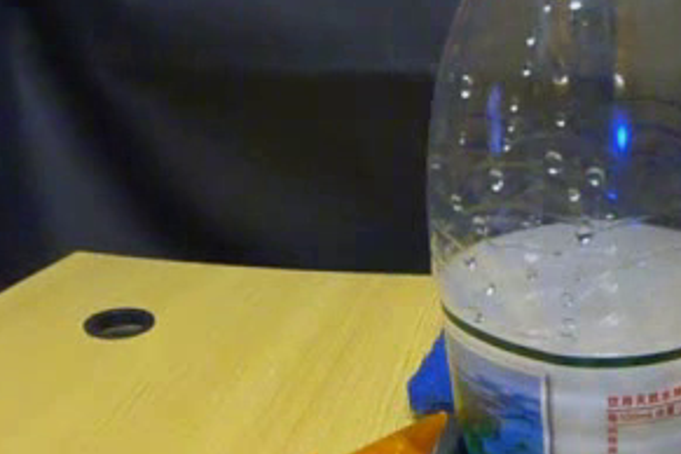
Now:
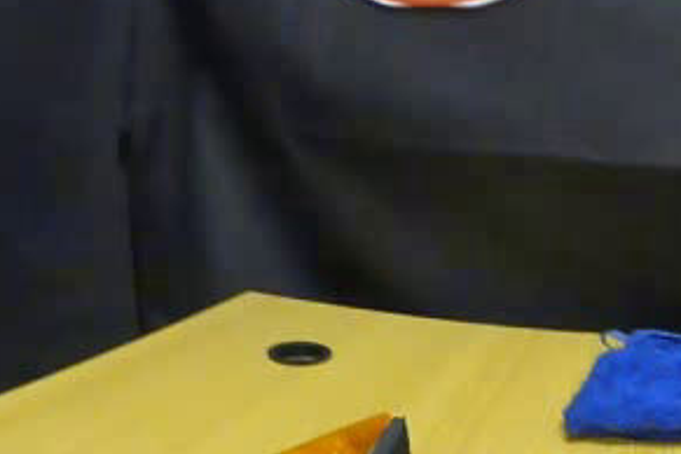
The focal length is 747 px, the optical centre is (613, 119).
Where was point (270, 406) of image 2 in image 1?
[88, 387]
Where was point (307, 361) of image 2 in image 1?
[128, 331]
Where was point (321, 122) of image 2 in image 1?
[137, 55]
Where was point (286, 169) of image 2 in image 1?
[105, 112]
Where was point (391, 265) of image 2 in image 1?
[225, 211]
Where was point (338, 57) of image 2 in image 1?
out of view
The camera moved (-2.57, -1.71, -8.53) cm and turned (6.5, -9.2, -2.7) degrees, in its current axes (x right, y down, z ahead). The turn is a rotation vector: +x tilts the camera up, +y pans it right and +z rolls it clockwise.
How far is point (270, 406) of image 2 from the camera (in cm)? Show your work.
In image 1: (88, 387)
Lens distortion: too large to triangulate
Depth ≈ 41.4 cm
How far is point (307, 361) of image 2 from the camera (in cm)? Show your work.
In image 1: (128, 331)
Lens distortion: too large to triangulate
Depth ≈ 50.1 cm
